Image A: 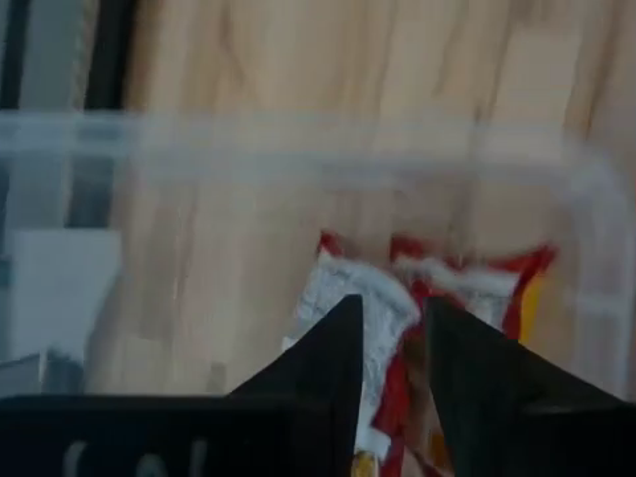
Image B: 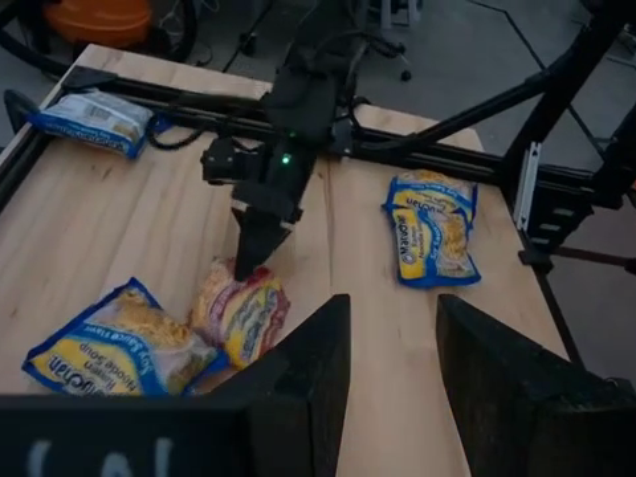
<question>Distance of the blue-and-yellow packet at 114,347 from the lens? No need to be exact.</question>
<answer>Approx. 41 centimeters.</answer>
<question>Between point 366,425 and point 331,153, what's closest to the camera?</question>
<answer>Point 366,425.</answer>
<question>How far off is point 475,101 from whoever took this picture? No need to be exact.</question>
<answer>Approx. 295 centimeters.</answer>
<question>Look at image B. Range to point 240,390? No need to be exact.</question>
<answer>Approx. 6 centimeters.</answer>
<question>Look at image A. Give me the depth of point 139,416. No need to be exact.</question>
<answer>Approx. 4 centimeters.</answer>
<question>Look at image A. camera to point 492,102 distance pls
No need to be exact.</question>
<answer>Approx. 25 centimeters.</answer>
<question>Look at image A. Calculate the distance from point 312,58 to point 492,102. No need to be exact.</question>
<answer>Approx. 12 centimeters.</answer>
